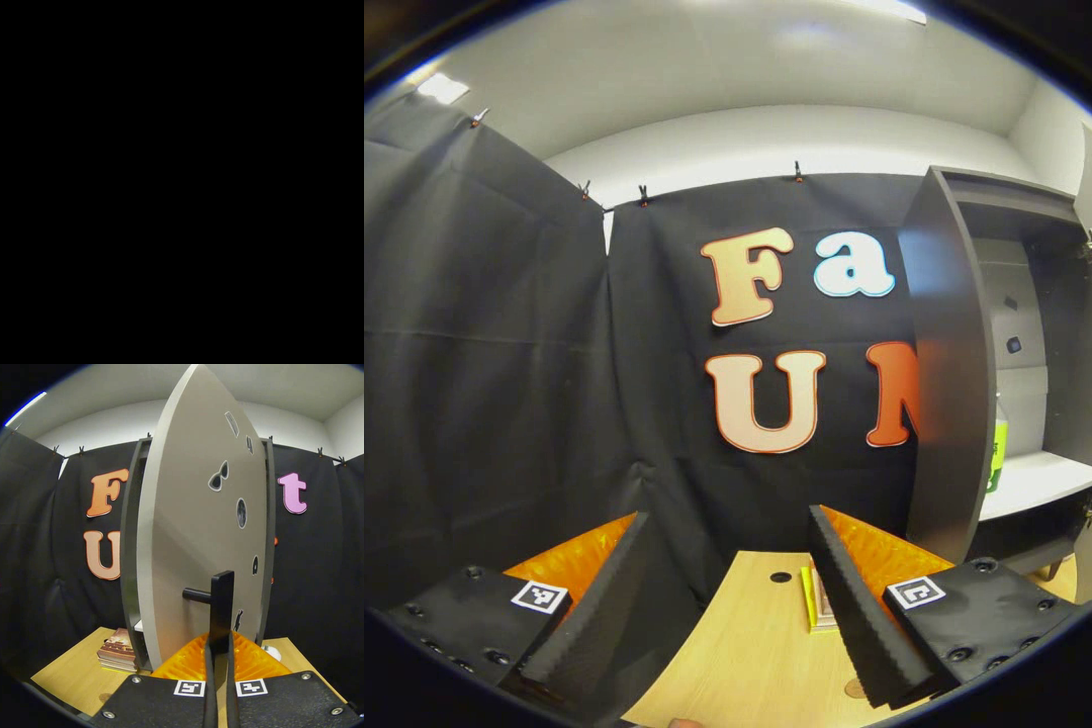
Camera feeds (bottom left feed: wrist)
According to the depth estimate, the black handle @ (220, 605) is thirteen centimetres from the camera.
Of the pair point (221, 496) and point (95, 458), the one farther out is point (95, 458).
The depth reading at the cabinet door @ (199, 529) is sixteen centimetres.
